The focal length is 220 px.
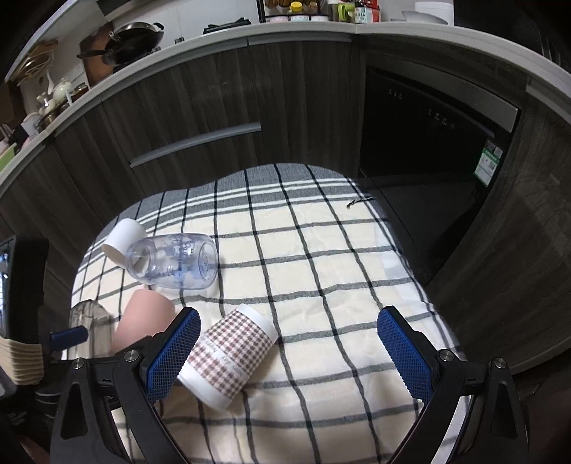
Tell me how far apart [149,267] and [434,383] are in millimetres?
282

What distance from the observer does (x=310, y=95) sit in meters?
0.71

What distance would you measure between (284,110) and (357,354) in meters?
0.81

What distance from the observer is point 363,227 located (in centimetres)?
31.2

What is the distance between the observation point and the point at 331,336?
213mm

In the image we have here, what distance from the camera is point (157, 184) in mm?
879

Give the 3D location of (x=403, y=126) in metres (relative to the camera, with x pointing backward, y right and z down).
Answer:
(-0.532, 0.343, -0.316)

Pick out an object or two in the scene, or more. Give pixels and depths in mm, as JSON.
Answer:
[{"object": "cloth", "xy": [321, 258], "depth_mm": 283}, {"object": "checked-pattern cup", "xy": [231, 355], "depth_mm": 159}]

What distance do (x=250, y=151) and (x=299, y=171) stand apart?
1.693 ft

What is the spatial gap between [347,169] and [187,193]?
774 mm

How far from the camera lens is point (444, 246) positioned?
0.47 meters

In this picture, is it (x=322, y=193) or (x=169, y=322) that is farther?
(x=322, y=193)

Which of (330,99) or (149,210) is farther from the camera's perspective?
(330,99)

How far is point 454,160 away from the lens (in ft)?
1.22

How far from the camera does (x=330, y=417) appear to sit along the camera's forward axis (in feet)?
0.51

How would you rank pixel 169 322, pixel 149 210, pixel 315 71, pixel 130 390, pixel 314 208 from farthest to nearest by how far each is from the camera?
pixel 315 71 → pixel 149 210 → pixel 314 208 → pixel 169 322 → pixel 130 390

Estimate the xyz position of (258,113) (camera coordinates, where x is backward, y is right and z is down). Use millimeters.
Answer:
(-749, -102, -446)

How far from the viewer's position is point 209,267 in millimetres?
257
